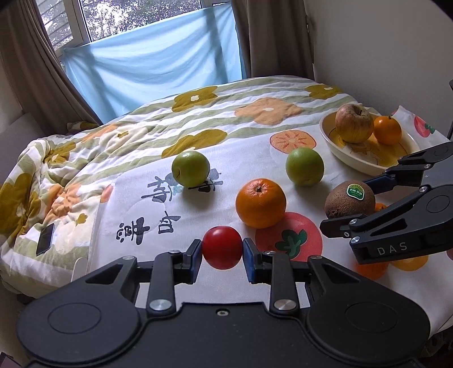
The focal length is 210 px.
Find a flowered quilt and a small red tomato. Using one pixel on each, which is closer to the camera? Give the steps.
Flowered quilt: pixel (85, 147), depth ≈ 93.1 cm
Small red tomato: pixel (222, 247), depth ≈ 14.0 cm
Compare the depths: 14.0 < 93.1
Closer to the camera: small red tomato
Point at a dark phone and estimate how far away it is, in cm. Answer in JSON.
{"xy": [45, 238], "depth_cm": 55.6}
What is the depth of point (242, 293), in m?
0.193
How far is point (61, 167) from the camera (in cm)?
81.4
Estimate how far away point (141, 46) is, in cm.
114.4
